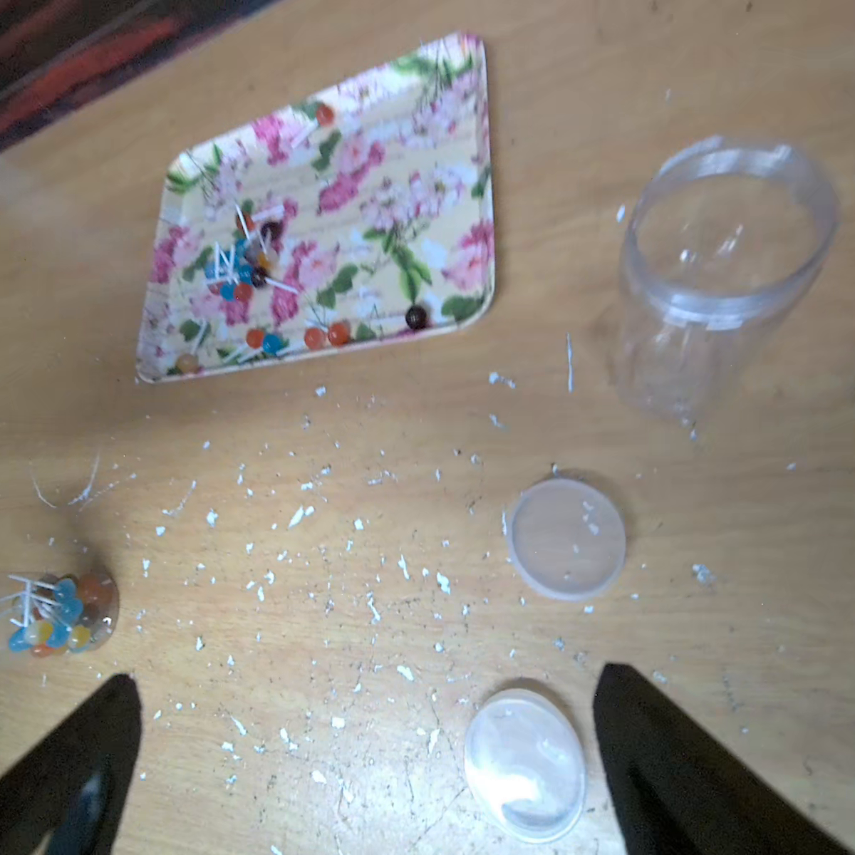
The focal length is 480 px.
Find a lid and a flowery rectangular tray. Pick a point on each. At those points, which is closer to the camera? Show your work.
Lid: pixel (524, 755), depth ~ 23.0 cm
Flowery rectangular tray: pixel (353, 179), depth ~ 36.1 cm
Depths: 23.0 < 36.1
Closer to the camera: lid
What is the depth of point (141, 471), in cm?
39.2
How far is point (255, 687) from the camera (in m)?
0.301
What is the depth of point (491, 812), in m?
0.230
